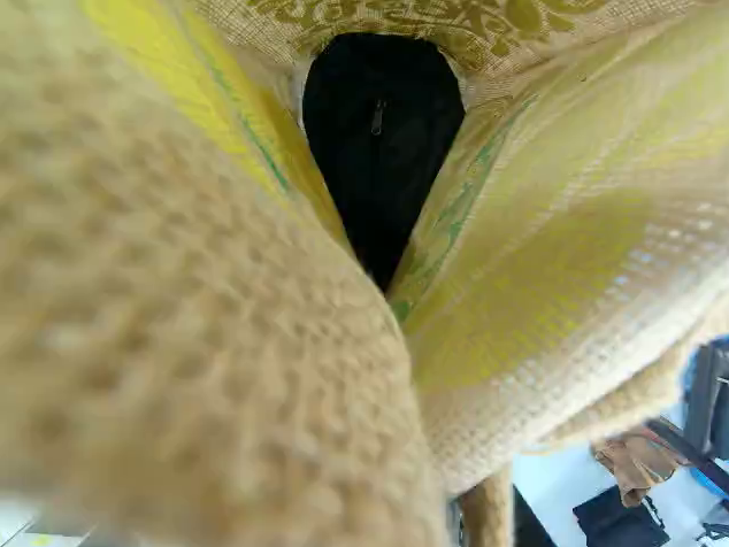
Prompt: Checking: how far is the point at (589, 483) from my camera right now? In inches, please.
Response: Its depth is about 48 inches.

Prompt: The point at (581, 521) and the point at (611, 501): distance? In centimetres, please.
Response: I get 17 centimetres.

